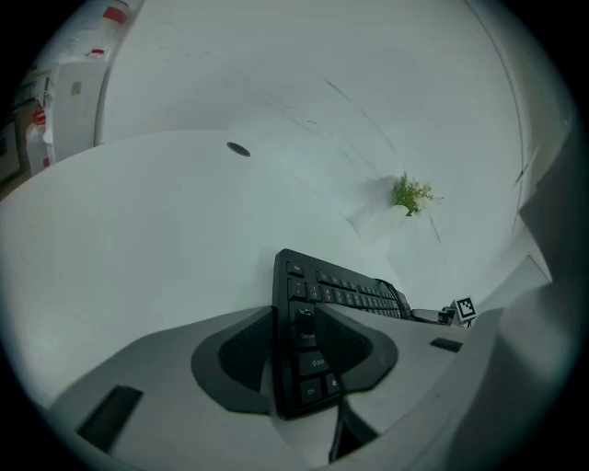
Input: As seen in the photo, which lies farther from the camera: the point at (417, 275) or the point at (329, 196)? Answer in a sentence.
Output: I'd go with the point at (417, 275).
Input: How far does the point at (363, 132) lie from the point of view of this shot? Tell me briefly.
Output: Roughly 0.361 m from the viewpoint.
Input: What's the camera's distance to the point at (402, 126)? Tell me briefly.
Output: 0.329 m or so.
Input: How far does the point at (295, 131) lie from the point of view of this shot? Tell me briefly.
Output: Approximately 0.370 m.
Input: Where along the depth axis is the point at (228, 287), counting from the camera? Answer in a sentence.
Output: The point at (228, 287) sits about 0.116 m away.
